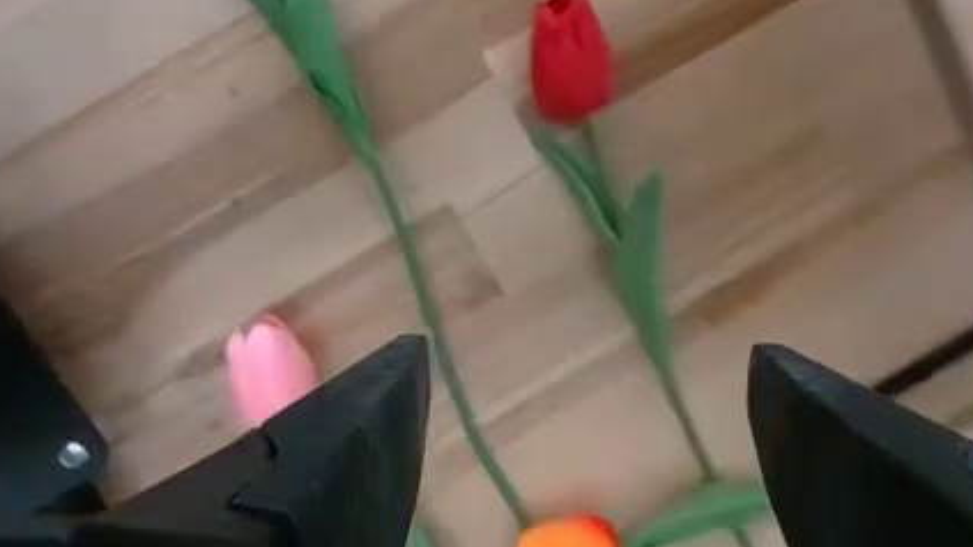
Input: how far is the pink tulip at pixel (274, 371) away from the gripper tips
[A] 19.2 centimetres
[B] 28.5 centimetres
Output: [A]
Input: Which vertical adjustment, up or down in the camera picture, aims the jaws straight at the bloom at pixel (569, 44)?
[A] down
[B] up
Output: [B]
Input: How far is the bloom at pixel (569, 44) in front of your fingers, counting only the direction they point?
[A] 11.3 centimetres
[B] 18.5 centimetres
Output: [B]
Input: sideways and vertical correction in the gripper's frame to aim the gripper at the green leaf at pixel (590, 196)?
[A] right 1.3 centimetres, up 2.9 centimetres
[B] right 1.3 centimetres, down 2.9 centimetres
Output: [B]
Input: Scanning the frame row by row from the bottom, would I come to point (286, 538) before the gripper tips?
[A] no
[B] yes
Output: [B]
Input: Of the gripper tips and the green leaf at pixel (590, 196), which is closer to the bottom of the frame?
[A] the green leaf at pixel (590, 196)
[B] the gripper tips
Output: [B]
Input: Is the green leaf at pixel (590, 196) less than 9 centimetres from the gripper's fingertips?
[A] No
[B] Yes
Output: [A]
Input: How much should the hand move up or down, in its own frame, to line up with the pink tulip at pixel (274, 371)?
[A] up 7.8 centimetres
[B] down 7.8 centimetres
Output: [B]
